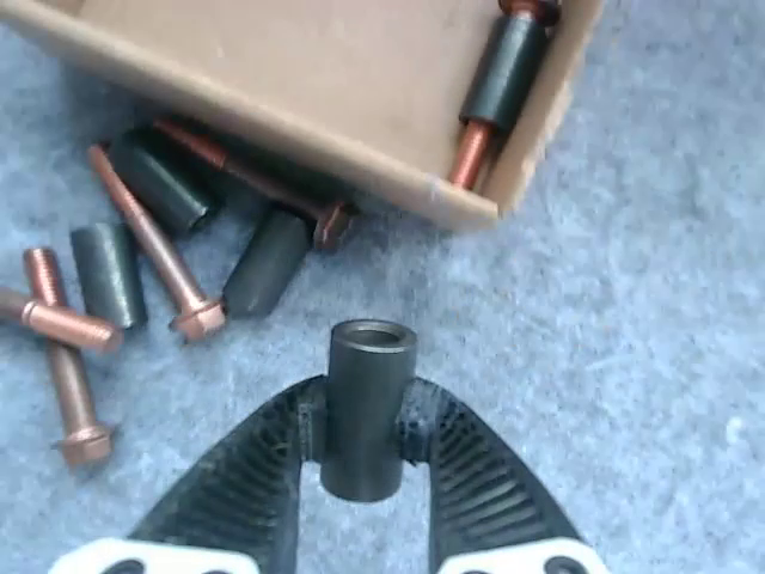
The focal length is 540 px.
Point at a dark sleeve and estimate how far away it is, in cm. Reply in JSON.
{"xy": [372, 354], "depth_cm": 9.9}
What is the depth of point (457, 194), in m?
0.138
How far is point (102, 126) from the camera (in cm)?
18.7
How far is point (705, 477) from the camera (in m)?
0.195
